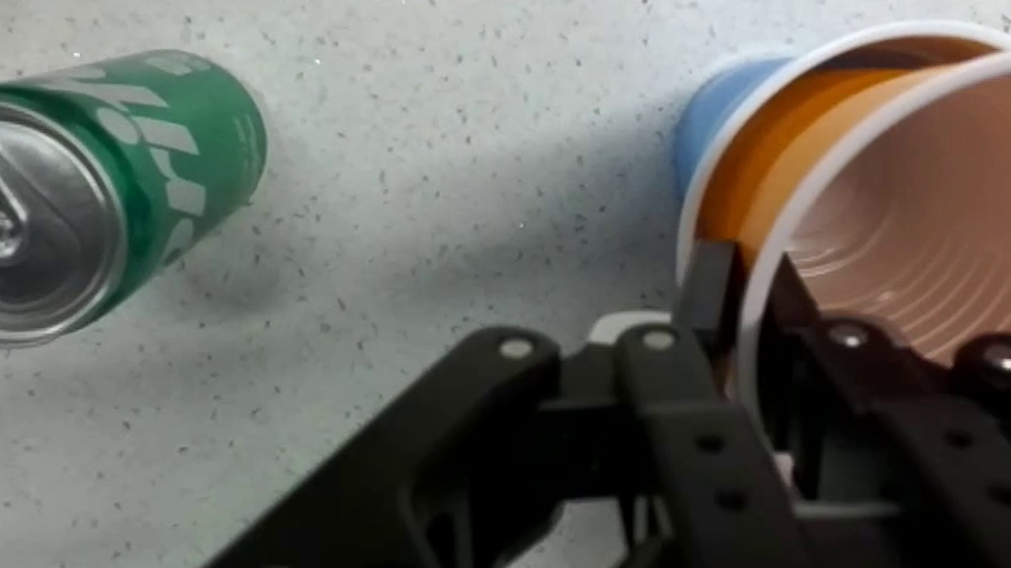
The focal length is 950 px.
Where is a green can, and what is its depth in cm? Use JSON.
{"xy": [57, 180], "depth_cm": 19.6}
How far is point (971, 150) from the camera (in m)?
0.22
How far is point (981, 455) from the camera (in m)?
0.10
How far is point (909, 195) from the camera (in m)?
0.24
